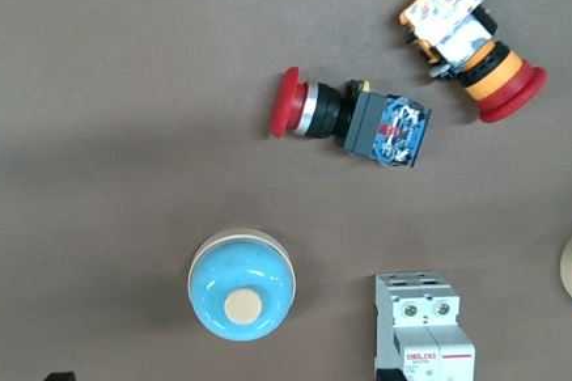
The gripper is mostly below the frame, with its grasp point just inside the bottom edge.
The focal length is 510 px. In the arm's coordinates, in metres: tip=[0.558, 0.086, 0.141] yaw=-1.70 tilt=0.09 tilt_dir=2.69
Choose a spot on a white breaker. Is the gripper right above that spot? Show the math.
White breaker: at (420, 339)
Going straight down, the gripper lands at: (243, 262)
Gap right in the image ≈ 0.092 m
Gap up in the image ≈ -0.034 m
Image right, in the arm's axes = (cos(yaw), sin(yaw)) = (cos(-1.70), sin(-1.70)) = (-0.129, -0.992)
Image up, in the arm's axes = (-sin(yaw), cos(yaw)) = (0.992, -0.129)
Move = gap right × image right + gap up × image up = 0.092 × (-0.129, -0.992) + (-0.034) × (0.992, -0.129) = (-0.046, -0.087) m
Goal = tip + move = (0.558, 0.086) + (-0.046, -0.087) = (0.512, -0.001) m
Distance to move = √((-0.046)² + (-0.087)²) = 0.098 m
Lined up (within 0.02 m)? 0.098 ≥ 0.02, so no
